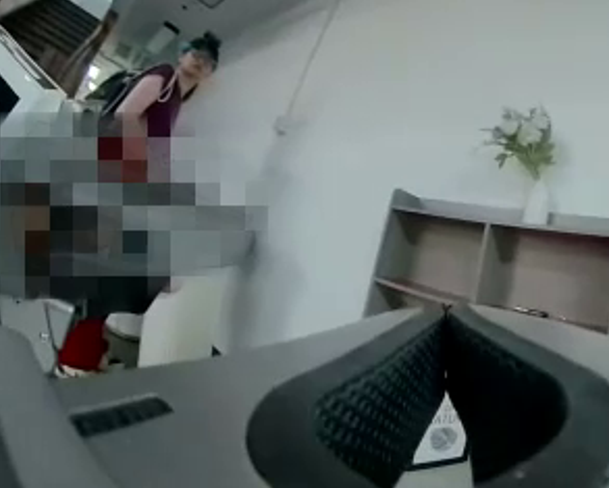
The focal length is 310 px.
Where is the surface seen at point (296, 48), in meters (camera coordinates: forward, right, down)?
(2.021, -0.150, -1.340)

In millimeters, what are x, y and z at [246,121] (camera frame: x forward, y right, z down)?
(2269, -458, -846)

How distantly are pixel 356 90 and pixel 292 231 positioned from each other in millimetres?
756

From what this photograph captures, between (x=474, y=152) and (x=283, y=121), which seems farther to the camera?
(x=283, y=121)

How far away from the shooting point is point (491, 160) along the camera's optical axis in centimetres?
84.3

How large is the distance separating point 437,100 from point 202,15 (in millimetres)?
3439

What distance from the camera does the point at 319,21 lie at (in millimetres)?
1902

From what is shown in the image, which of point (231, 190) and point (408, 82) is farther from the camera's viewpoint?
point (231, 190)

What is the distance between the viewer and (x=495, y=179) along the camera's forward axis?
82.9 cm

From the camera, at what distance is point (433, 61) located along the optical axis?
1080 millimetres

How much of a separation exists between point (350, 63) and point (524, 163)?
119.4 centimetres

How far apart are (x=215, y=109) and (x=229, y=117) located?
0.461 meters

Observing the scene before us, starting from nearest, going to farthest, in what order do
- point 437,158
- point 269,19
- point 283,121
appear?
point 437,158 → point 283,121 → point 269,19

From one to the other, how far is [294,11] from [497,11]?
1967 millimetres

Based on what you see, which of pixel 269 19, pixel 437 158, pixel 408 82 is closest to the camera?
pixel 437 158

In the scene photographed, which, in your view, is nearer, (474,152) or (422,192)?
(474,152)

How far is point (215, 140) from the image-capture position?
2.643 meters

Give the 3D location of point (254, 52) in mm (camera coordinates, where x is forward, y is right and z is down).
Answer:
(2599, -559, -1629)

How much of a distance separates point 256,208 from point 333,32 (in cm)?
118.4

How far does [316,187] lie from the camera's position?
149.8cm

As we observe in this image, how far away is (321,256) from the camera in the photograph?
4.592 ft

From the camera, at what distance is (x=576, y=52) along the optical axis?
609 mm

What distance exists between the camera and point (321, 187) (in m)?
1.477
